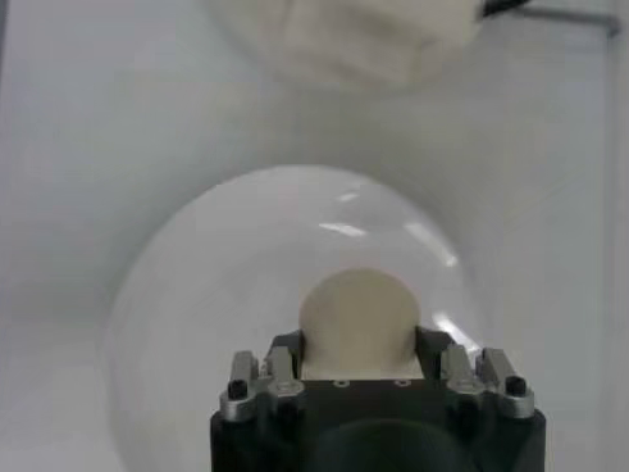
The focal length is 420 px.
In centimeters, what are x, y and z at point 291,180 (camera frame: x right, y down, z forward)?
(-1.8, -4.5, 34.8)

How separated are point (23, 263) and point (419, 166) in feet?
1.114

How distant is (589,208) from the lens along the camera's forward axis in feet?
1.489

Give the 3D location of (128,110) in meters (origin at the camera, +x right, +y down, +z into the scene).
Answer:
(-0.147, -0.099, 0.347)

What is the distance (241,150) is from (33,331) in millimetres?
209

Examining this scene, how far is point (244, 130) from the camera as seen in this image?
0.368 m

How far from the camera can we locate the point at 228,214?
1.121ft

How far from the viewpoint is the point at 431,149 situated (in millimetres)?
411

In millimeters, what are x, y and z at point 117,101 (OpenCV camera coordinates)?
(-156, -106, 346)

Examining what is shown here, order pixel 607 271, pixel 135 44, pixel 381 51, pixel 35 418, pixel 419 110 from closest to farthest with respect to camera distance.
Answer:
pixel 381 51 → pixel 35 418 → pixel 135 44 → pixel 419 110 → pixel 607 271

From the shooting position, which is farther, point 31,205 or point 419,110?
point 419,110

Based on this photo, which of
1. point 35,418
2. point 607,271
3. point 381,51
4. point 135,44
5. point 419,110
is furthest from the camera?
point 607,271

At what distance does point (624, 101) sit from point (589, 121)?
4.7 centimetres

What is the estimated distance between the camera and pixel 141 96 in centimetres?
35.0

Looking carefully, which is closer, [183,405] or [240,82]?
[183,405]

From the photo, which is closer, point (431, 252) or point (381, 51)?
point (381, 51)

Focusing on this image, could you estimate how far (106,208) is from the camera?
339 millimetres

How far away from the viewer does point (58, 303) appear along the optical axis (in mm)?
327

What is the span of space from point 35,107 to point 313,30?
228mm

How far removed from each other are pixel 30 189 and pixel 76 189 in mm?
30

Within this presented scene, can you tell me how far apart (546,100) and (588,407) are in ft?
1.121

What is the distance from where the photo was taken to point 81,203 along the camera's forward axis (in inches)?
13.18

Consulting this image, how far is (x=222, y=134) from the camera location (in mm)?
364
